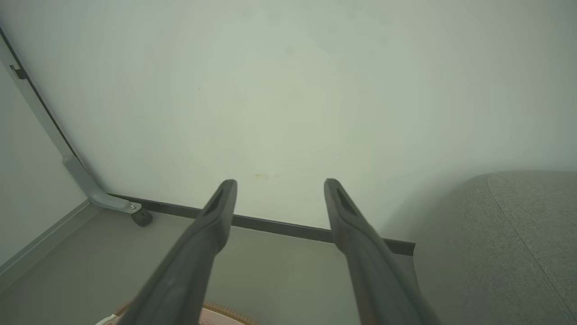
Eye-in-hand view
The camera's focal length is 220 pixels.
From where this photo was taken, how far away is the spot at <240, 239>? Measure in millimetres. 653
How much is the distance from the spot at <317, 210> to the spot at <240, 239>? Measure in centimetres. 25.2
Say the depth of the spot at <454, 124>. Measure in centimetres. 36.8
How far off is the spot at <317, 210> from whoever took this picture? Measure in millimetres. 570
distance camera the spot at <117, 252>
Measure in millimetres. 644
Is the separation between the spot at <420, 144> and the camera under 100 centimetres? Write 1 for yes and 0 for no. 1
